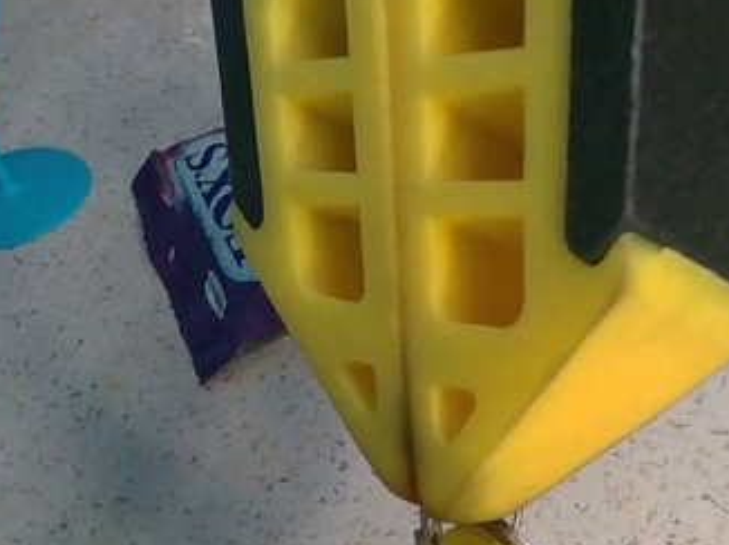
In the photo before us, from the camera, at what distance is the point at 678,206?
0.236 ft

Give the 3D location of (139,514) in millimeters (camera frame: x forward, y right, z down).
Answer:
(300, -77, 84)

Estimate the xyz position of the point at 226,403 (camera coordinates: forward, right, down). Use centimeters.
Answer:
(33.0, -5.1, 5.0)

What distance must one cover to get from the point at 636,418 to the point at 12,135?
453mm

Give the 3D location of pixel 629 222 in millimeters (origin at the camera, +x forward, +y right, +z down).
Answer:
(68, 21, -4)

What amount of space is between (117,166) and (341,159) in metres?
0.374

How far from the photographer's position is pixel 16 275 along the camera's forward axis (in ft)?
1.310

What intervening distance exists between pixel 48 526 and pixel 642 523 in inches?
7.95

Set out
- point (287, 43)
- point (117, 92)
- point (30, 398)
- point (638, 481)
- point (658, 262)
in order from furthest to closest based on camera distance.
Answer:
point (117, 92)
point (30, 398)
point (638, 481)
point (287, 43)
point (658, 262)

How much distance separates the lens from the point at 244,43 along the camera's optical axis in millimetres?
97

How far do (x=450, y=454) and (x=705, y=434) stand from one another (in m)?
0.236

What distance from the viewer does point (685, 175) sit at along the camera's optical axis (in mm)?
72

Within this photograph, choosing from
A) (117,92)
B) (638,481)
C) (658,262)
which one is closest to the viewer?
(658,262)

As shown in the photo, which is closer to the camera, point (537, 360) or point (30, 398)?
point (537, 360)

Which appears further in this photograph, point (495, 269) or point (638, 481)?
point (638, 481)

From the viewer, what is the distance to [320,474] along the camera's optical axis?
0.989 ft

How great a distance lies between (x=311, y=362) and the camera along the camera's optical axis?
97 millimetres

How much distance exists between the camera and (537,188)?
0.073m

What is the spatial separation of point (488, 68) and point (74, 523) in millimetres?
272

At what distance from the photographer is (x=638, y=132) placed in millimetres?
66

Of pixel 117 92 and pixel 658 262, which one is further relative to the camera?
pixel 117 92

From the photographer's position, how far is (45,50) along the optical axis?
0.541 meters
